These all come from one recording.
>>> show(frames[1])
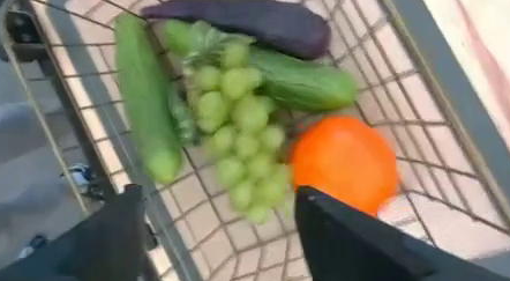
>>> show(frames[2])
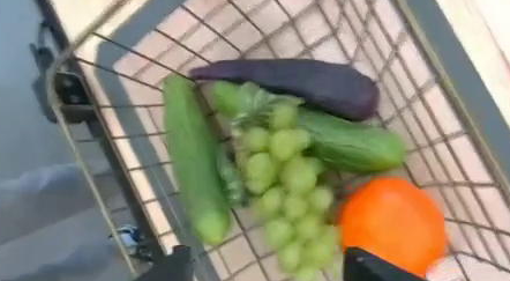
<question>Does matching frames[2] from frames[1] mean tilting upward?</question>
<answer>yes</answer>
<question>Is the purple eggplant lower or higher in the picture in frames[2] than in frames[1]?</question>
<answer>lower</answer>
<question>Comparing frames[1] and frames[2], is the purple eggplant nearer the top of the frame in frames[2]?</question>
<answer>no</answer>
